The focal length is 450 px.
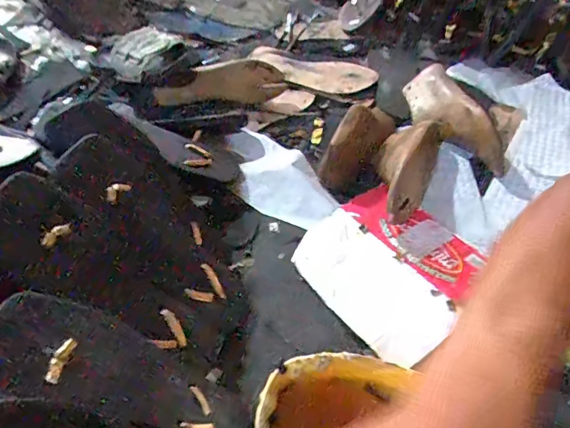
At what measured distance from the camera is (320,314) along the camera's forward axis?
0.548 meters

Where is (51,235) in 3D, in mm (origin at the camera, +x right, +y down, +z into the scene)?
(-216, 20, 418)

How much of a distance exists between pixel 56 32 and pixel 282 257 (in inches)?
29.22

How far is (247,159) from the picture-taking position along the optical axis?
71.2 centimetres

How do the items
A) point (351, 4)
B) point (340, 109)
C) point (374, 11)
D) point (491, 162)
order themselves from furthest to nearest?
point (374, 11) → point (351, 4) → point (340, 109) → point (491, 162)

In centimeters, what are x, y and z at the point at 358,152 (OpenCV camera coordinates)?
(11.7, -9.8, 71.6)

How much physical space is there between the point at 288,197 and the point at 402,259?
0.600 ft

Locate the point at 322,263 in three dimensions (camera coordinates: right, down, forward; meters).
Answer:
(0.048, 0.064, 0.589)

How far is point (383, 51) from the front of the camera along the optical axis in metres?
0.956

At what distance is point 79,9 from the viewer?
101.3cm

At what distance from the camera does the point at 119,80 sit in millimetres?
789

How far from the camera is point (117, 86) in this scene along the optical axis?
0.798 m

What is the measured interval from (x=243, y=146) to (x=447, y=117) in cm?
32.6

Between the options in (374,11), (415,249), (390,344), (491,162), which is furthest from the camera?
(374,11)

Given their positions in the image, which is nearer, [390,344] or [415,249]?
[390,344]

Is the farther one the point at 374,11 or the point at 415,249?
the point at 374,11

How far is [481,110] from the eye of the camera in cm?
71.2

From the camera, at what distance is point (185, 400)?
0.436m

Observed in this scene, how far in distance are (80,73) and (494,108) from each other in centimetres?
75.2

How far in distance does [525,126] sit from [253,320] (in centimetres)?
55.9

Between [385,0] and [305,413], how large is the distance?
94.0 centimetres

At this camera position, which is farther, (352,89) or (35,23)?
(35,23)

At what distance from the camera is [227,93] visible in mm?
796
